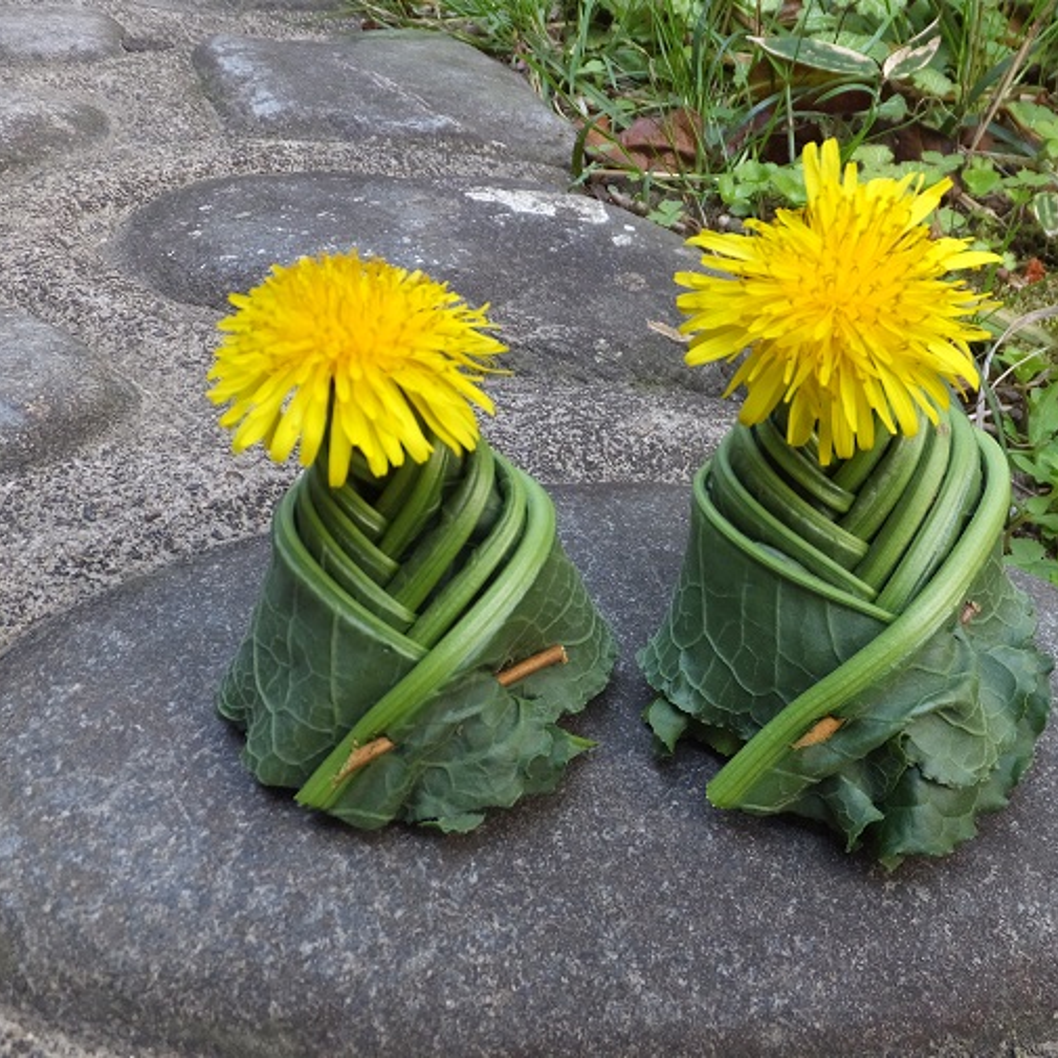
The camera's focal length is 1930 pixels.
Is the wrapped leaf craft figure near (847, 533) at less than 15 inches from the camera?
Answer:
yes
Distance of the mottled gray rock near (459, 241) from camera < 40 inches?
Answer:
yes
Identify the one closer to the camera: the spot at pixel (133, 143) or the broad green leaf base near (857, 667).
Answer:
the broad green leaf base near (857, 667)
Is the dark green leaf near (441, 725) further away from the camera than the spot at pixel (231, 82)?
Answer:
no
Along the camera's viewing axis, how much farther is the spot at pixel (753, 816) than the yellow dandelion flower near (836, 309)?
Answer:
1.5 inches
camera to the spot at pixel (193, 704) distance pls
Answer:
11.5 inches
